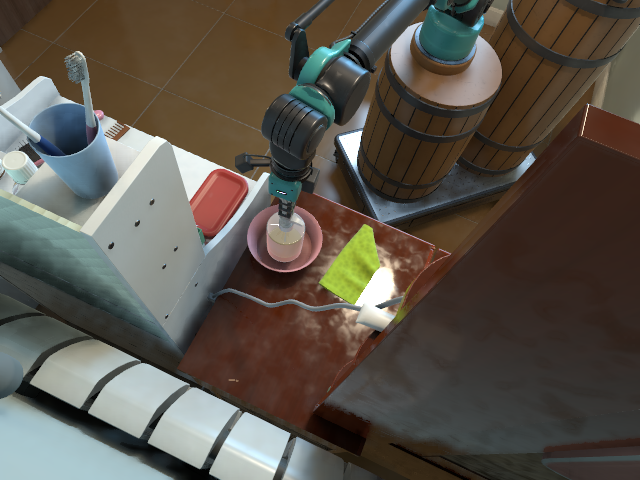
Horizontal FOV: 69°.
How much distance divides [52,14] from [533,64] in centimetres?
228.0

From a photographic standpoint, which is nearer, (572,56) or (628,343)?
(628,343)

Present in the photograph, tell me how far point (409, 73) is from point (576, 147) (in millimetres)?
1368

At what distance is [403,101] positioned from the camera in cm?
142.6

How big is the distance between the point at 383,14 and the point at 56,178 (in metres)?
0.562

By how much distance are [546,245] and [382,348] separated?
8.59 inches

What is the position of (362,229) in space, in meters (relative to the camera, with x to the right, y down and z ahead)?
(0.099, -0.025, 1.086)

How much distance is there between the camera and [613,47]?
1370 millimetres

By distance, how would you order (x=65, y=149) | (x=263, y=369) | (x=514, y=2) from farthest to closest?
(x=514, y=2)
(x=263, y=369)
(x=65, y=149)

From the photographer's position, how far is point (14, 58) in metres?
2.199

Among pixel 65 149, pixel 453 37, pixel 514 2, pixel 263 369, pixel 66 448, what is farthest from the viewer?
pixel 514 2

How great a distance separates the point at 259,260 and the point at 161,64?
1705 millimetres

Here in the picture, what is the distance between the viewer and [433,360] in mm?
350

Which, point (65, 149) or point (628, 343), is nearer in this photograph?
point (628, 343)

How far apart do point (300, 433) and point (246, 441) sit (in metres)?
0.522

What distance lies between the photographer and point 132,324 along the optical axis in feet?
3.175

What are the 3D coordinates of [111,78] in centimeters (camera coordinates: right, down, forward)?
(-99.1, -76.7, 220.8)

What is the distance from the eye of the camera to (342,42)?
0.718 meters

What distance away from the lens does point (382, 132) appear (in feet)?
5.216

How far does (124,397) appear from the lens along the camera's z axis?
58.8 centimetres

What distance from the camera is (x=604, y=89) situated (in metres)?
2.377

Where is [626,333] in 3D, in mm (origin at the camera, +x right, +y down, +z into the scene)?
(138, 42, 209)

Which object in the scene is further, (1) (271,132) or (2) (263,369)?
(2) (263,369)
